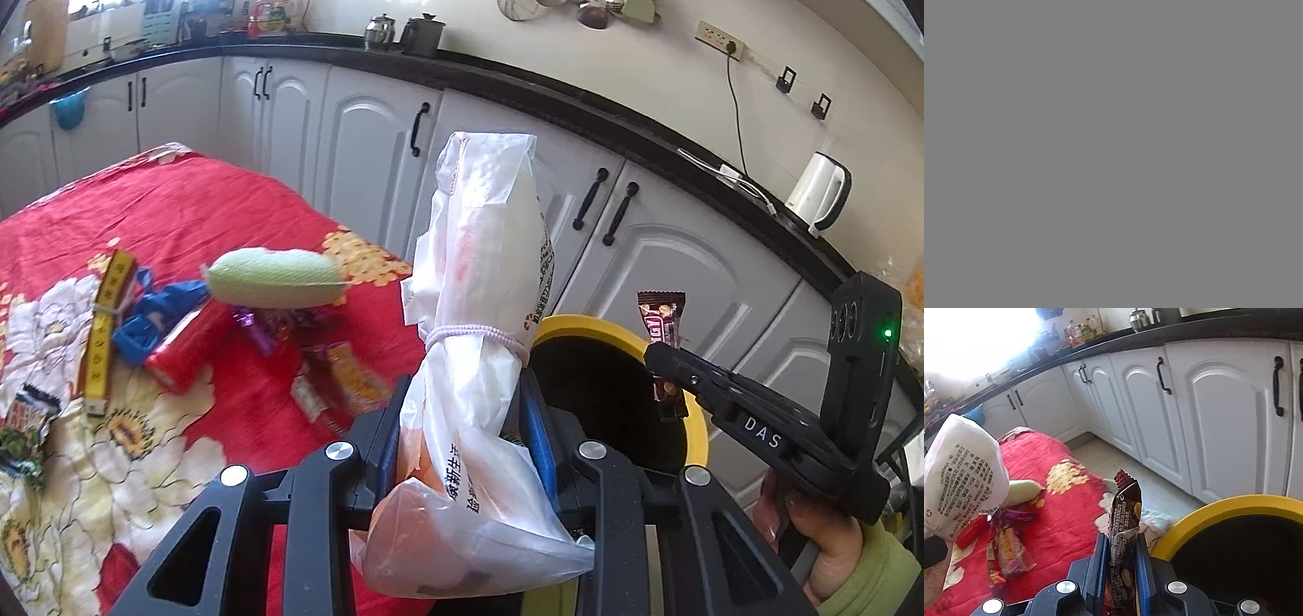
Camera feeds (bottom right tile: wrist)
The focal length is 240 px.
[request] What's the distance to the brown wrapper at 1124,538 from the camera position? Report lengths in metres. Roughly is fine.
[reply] 0.11
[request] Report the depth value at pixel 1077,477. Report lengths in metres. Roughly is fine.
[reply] 0.34
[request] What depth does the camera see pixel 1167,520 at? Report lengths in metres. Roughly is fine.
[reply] 0.29
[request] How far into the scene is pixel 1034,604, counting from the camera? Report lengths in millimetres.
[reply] 64
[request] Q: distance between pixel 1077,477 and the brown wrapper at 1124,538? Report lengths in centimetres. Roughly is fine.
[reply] 24
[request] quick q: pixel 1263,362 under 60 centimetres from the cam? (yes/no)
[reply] yes
